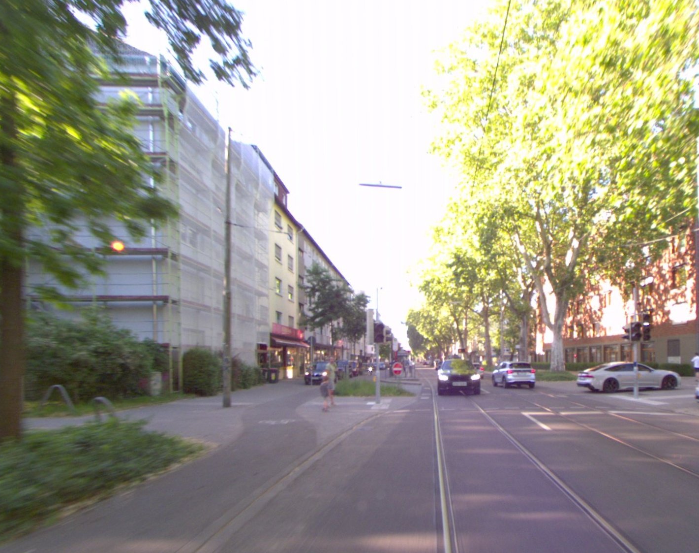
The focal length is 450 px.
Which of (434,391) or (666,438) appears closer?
(666,438)

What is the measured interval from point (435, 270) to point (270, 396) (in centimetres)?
4054

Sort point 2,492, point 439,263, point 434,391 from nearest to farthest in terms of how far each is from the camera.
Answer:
point 2,492
point 434,391
point 439,263

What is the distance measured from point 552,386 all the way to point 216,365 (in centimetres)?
1779

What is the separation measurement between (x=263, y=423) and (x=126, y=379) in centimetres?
739

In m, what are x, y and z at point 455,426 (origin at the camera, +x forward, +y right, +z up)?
(10.38, 2.60, -3.66)

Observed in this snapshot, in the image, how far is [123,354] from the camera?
1672 centimetres

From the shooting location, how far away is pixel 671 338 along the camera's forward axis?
108ft

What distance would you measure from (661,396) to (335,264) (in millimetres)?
50357

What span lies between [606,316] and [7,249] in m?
50.7

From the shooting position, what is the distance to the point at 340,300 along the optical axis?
132 ft

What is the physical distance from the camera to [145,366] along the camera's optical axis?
1748 cm

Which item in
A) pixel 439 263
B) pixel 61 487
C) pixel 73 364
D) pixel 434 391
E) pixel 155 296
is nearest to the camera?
pixel 61 487

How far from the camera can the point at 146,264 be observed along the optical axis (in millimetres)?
22102

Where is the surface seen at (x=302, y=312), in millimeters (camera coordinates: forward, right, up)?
(39969, -3726, -3283)

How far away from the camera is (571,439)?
802cm

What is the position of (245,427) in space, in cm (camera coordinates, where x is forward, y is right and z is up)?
(1197, -267, -398)

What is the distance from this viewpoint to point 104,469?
21.9 ft

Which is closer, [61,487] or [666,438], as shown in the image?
[61,487]

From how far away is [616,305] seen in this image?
43621 millimetres

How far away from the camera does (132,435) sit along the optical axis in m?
8.36

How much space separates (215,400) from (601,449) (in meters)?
16.8

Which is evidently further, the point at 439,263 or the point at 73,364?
the point at 439,263
